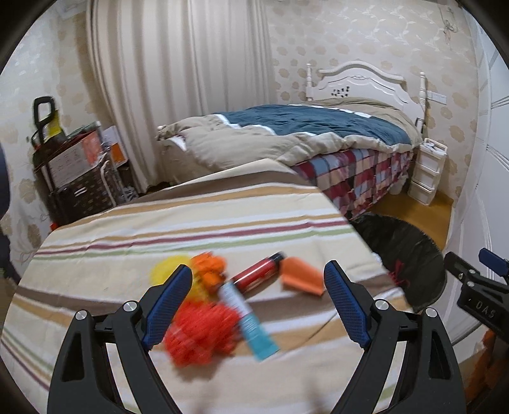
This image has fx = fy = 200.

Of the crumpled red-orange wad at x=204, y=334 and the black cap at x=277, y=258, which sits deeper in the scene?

I'd go with the black cap.

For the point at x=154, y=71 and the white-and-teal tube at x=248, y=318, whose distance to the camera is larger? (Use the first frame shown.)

The point at x=154, y=71 is more distant.

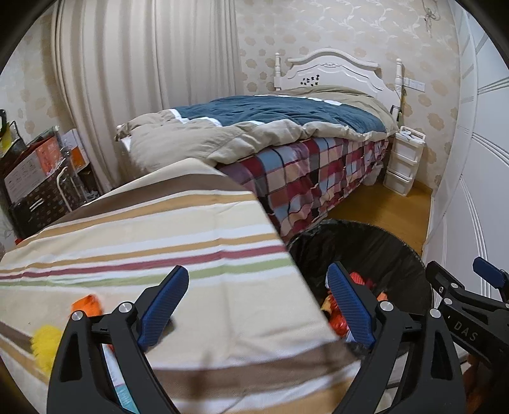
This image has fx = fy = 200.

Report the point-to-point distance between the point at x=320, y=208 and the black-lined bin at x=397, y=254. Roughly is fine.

About 20 inches, straight-line.

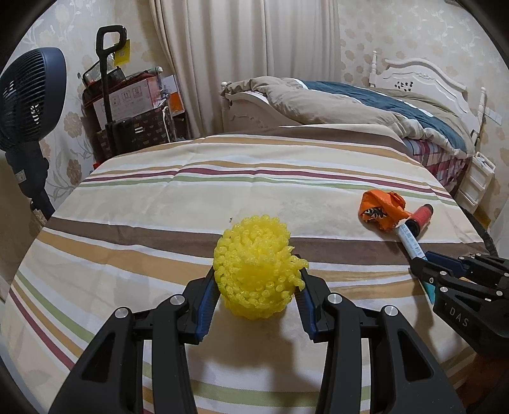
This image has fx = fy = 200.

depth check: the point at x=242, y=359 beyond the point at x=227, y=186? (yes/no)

No.

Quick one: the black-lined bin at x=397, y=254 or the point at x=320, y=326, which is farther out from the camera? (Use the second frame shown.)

My answer is the black-lined bin at x=397, y=254.

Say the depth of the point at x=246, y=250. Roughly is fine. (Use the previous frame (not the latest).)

Looks like 8 inches.

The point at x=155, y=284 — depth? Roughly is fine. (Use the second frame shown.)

Looks like 7 inches.

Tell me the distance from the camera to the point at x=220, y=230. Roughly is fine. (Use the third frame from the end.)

Around 12 inches.

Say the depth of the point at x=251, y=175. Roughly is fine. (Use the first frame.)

Looks like 16 inches.

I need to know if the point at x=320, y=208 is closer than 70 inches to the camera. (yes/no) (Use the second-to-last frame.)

Yes.

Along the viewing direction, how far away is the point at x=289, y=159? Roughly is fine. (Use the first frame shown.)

The point at x=289, y=159 sits about 20 inches away.

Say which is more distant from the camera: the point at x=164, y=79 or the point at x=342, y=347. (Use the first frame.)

The point at x=164, y=79, by depth.

